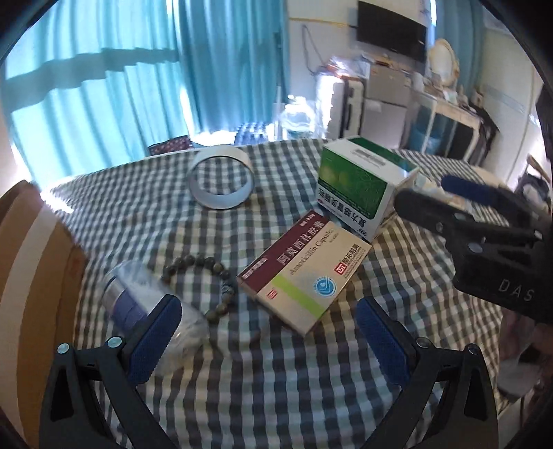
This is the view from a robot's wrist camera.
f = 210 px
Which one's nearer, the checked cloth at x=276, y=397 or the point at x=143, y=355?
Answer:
the point at x=143, y=355
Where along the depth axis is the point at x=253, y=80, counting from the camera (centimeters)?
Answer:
roughly 146.6 centimeters
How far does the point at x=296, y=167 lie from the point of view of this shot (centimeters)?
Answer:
roughly 29.9 centimeters
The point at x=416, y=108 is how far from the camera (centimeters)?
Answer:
roughly 135.8 centimeters
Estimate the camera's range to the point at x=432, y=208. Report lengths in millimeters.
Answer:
roughly 88 millimeters
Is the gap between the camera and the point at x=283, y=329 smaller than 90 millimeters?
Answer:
no
